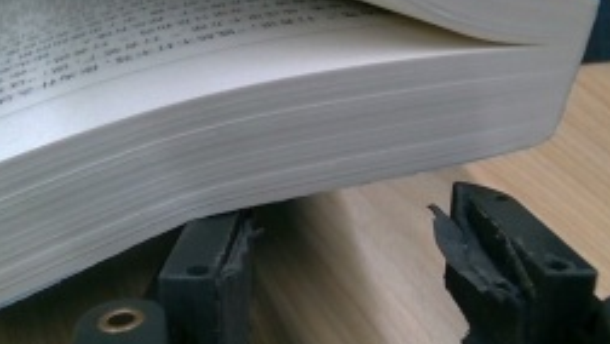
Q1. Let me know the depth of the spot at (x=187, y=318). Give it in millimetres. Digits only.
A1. 70

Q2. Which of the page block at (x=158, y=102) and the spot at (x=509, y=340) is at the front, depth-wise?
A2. spot at (x=509, y=340)

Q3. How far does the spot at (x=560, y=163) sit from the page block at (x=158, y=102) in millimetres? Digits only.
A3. 156

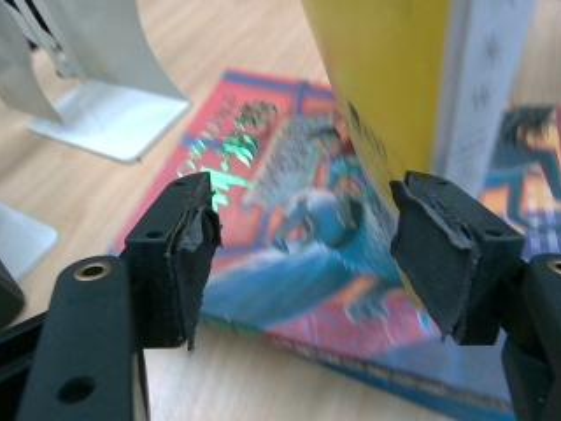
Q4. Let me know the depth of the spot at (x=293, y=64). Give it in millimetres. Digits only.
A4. 375

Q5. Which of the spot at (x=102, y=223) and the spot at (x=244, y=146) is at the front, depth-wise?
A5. spot at (x=244, y=146)

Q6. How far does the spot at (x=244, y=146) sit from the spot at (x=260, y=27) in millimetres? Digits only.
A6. 272

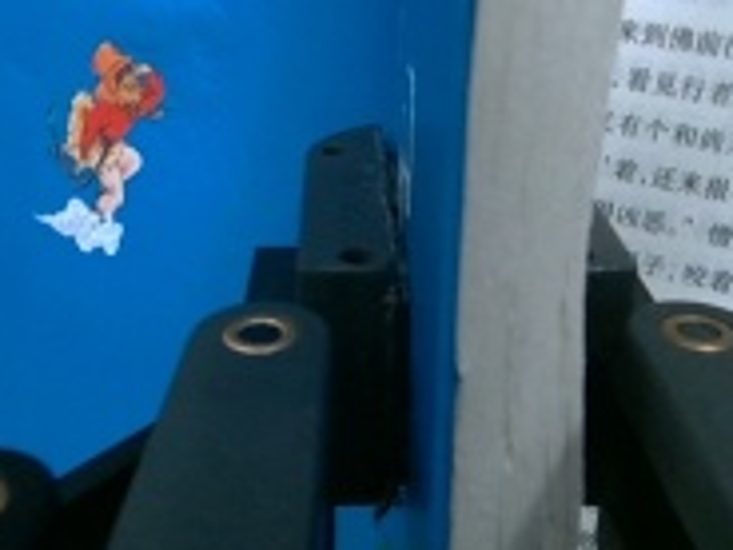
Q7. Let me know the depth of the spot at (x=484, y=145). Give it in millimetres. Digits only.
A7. 64

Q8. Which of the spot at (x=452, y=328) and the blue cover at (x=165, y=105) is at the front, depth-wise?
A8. spot at (x=452, y=328)

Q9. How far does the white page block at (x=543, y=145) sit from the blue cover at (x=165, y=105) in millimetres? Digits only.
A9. 98

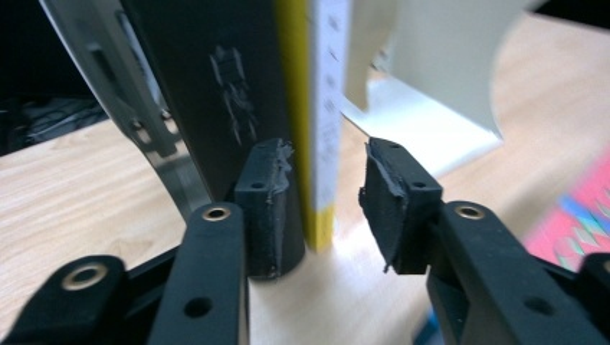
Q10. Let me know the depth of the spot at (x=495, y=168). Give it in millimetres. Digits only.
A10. 232

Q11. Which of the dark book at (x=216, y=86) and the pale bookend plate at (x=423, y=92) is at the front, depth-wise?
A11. dark book

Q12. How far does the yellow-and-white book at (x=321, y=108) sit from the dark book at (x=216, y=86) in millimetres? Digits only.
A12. 44

